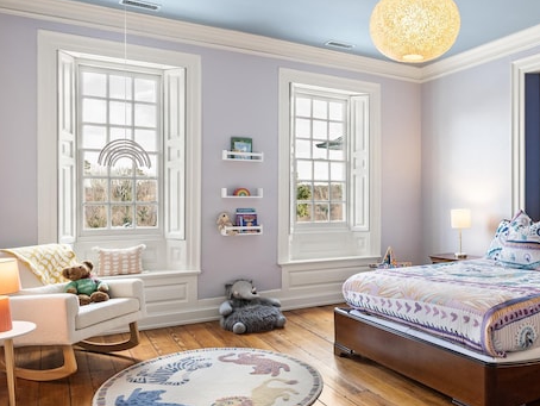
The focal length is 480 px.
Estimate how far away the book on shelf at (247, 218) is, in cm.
483.2
